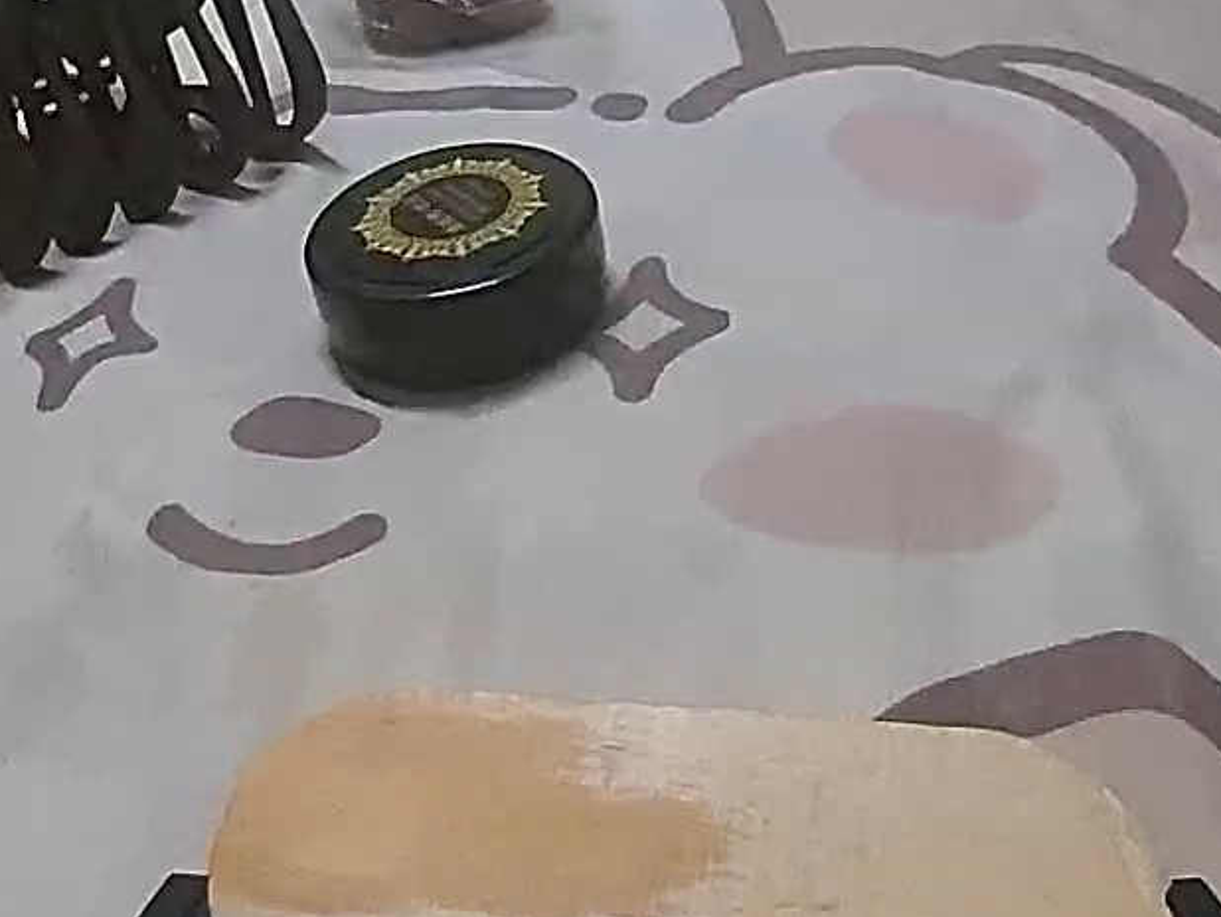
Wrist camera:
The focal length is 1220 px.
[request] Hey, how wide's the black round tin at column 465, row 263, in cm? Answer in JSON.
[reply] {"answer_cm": 4.6}
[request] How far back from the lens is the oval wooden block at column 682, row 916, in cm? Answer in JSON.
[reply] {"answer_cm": 9.9}
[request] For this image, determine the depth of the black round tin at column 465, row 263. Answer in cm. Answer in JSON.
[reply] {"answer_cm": 17.9}
